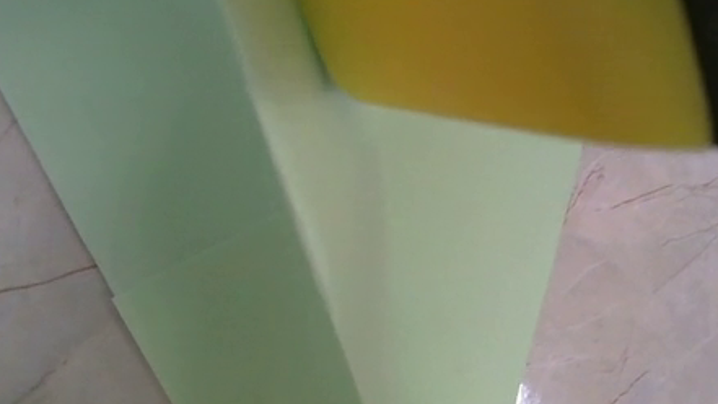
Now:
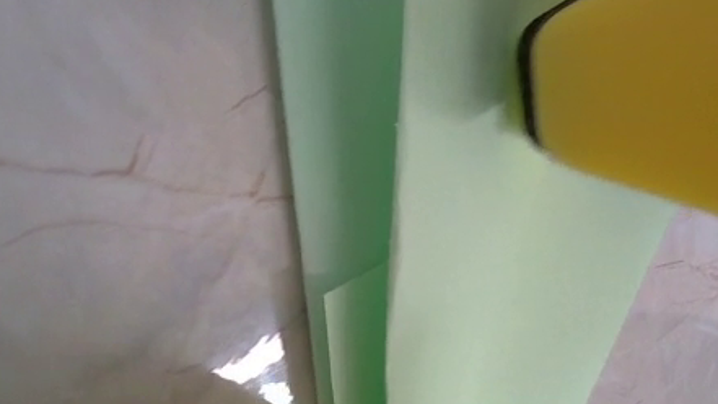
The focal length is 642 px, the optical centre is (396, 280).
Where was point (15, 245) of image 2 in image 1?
out of view
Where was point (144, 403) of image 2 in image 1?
out of view
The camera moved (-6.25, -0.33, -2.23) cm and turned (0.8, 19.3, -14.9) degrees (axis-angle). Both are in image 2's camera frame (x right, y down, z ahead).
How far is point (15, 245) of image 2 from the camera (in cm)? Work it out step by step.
Match in image 1: out of view, so can't triangulate
Estimated depth ~ 5.7 cm
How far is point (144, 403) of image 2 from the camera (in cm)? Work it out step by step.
Match in image 1: out of view, so can't triangulate
Estimated depth ~ 6.8 cm
